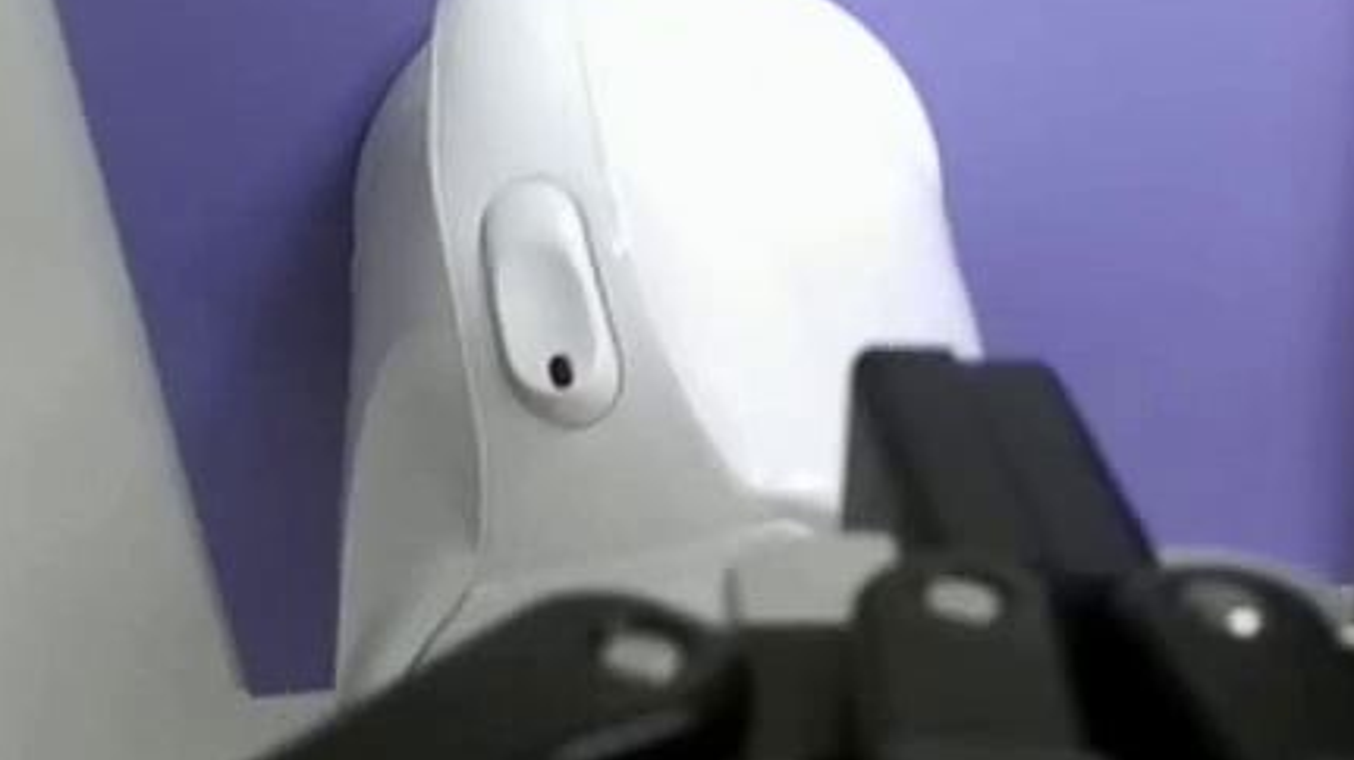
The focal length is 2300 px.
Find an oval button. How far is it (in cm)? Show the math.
Pixel: (551, 303)
Edge pixels: (514, 186), (576, 427)
Size in the image = √((576 − 514)² + (427 − 186)²) = 249 px
Physical size ≈ 3.8 cm
Distance from the camera = focal length × physical size ÷ size in the image = 2300 × 3.8 ÷ 249 = 35.1 cm
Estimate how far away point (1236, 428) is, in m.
0.577
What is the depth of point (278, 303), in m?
0.553
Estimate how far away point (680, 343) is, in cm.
35.4
